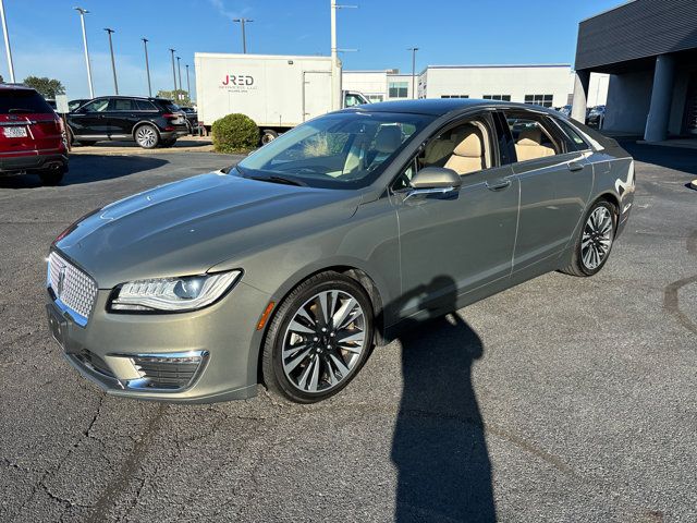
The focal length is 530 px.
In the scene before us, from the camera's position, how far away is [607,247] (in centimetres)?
507

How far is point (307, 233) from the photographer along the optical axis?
276cm

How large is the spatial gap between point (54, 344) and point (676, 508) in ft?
12.1

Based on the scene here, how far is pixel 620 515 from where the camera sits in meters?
2.15

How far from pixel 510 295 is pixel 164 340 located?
315 centimetres

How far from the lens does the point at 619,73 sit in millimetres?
33219

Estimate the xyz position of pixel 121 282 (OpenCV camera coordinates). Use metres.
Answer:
(-1.06, 0.10, 2.47)

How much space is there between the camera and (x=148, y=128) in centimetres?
1986

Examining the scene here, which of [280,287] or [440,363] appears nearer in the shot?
[280,287]

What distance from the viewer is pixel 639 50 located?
24.2m

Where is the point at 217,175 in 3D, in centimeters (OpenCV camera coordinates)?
(-97, -63, 394)

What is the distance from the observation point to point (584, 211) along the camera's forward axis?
4.61 metres

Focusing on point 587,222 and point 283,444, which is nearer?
point 283,444

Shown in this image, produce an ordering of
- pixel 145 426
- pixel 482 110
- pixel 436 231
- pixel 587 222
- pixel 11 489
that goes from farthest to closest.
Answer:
pixel 587 222 > pixel 482 110 > pixel 436 231 > pixel 145 426 > pixel 11 489

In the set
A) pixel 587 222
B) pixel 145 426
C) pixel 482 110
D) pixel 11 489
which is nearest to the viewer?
pixel 11 489

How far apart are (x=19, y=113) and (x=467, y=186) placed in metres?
8.64

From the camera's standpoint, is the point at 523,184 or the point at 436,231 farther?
the point at 523,184

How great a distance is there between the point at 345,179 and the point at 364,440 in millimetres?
1560

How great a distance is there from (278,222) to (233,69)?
61.1 feet

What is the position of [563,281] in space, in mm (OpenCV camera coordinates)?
(2018, 189, 4988)

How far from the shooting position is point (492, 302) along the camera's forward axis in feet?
14.7

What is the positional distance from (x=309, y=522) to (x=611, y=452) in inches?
58.2

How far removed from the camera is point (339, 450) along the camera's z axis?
259 cm
